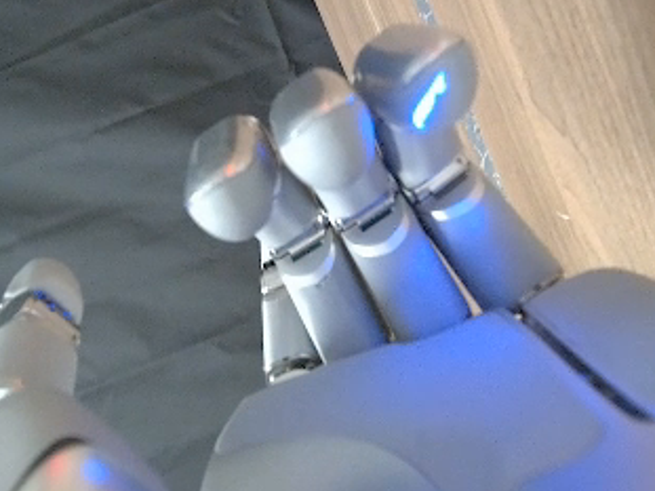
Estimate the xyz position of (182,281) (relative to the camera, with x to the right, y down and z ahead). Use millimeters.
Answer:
(-184, 41, 584)

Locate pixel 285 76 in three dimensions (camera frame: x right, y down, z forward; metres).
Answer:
(-0.053, -0.192, 0.569)

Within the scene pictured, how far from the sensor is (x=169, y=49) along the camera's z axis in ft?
1.79

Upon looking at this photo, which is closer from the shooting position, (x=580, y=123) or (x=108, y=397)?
(x=580, y=123)

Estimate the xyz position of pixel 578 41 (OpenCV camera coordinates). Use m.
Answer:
(0.107, -0.081, 0.204)

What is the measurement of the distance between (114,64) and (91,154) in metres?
0.10

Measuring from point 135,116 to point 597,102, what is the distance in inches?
19.47

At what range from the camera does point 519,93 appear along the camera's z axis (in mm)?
261

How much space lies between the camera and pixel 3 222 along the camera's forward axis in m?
0.55

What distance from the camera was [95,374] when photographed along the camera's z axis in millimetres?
586

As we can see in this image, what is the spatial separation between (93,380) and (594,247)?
1.869 feet

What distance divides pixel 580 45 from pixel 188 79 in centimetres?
45.8

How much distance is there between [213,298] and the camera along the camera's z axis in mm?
593

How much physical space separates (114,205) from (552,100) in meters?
0.49

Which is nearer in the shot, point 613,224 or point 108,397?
point 613,224

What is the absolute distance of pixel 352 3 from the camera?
429 millimetres

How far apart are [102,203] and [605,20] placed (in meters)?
0.54

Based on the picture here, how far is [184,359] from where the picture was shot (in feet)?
1.96

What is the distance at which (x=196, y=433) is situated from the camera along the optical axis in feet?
2.02

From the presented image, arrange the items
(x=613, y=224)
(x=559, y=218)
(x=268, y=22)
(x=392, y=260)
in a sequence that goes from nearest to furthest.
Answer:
(x=392, y=260), (x=613, y=224), (x=559, y=218), (x=268, y=22)

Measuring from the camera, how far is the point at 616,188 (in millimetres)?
224

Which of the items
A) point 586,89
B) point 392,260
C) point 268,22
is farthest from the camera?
point 268,22

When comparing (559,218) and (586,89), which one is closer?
(586,89)
